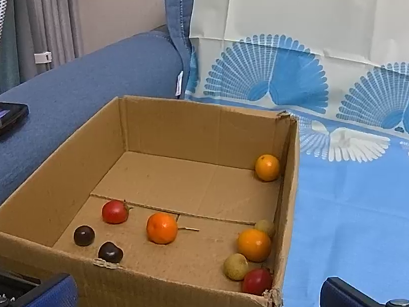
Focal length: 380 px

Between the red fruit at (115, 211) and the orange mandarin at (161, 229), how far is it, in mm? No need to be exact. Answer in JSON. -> {"result_mm": 72}
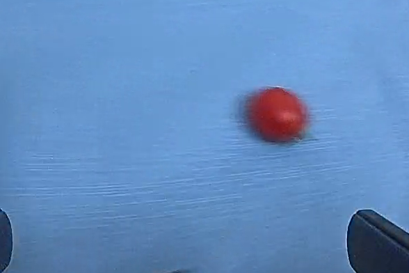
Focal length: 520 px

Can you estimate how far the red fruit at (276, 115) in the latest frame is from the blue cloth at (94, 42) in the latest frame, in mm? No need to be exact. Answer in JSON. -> {"result_mm": 120}
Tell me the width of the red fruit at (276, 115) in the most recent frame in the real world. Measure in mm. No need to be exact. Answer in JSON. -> {"result_mm": 34}
